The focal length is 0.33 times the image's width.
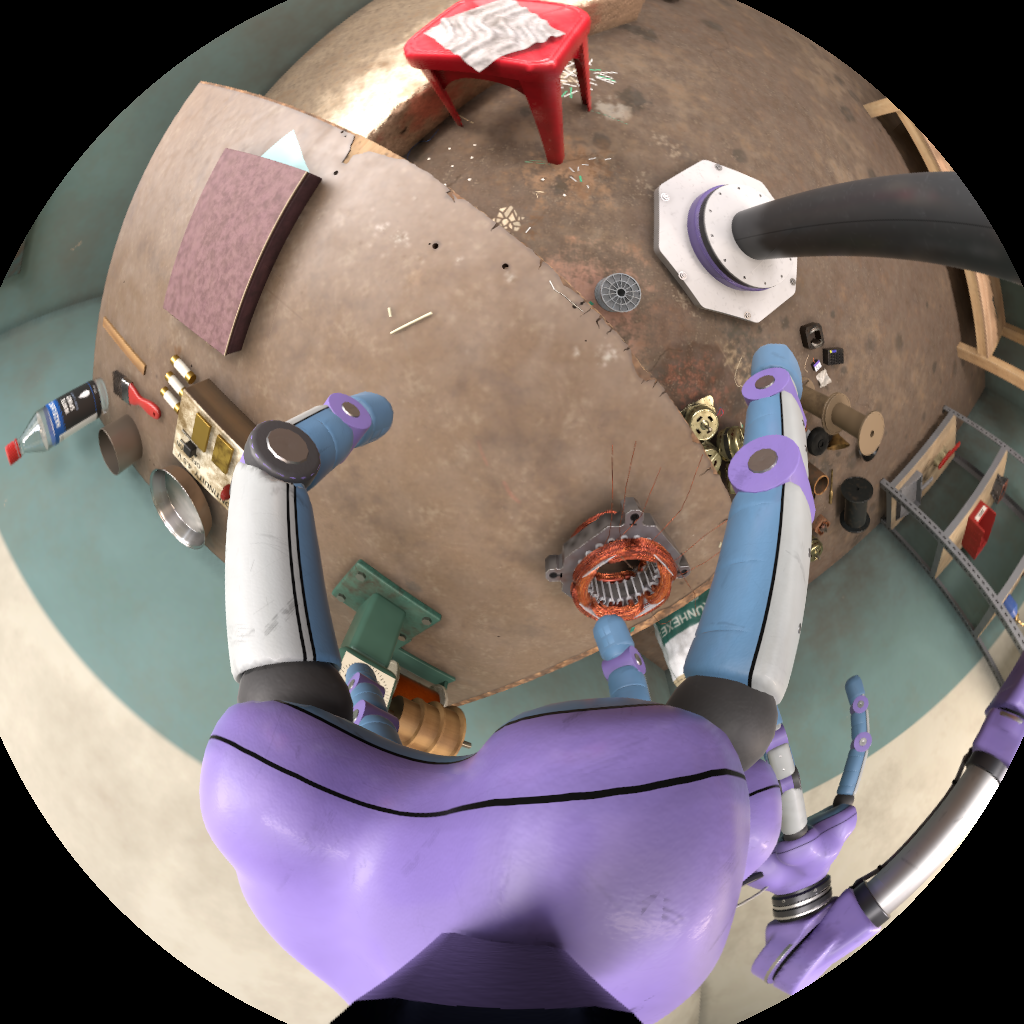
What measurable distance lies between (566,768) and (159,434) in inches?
25.22

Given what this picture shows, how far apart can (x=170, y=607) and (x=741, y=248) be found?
147.0cm

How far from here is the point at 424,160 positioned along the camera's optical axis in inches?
22.18

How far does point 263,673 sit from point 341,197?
1.151 feet

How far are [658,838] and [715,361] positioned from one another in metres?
1.163

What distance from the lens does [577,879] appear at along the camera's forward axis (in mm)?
15

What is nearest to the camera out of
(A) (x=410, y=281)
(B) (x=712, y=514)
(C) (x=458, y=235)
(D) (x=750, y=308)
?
(C) (x=458, y=235)

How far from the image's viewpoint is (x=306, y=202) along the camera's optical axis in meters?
0.172

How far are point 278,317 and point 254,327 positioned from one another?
37 millimetres

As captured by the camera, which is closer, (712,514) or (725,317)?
(712,514)

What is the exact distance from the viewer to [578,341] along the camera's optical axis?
0.252 metres

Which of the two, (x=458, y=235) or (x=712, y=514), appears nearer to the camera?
(x=458, y=235)

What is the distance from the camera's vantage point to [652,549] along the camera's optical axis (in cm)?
28.5

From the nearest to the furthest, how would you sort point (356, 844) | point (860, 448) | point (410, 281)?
point (356, 844)
point (410, 281)
point (860, 448)

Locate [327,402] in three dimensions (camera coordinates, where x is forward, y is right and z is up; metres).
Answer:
(0.101, -0.064, 0.038)

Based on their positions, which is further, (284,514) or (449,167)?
(449,167)

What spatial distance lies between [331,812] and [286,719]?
1.5 centimetres

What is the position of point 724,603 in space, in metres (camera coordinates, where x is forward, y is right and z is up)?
(0.054, 0.041, -0.018)

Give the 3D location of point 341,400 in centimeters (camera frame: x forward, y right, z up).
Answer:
(10.8, -6.2, 4.1)

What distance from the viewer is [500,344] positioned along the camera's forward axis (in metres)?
0.258

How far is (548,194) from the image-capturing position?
0.630 meters

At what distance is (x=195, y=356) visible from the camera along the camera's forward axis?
0.250m

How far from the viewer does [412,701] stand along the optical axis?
1.189ft
